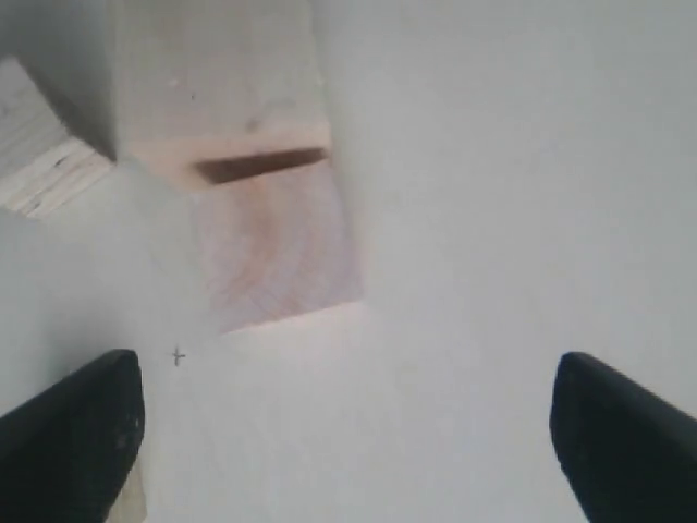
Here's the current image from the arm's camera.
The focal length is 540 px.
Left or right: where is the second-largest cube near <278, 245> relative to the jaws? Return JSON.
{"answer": "left"}

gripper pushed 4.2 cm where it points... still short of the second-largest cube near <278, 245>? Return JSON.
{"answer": true}

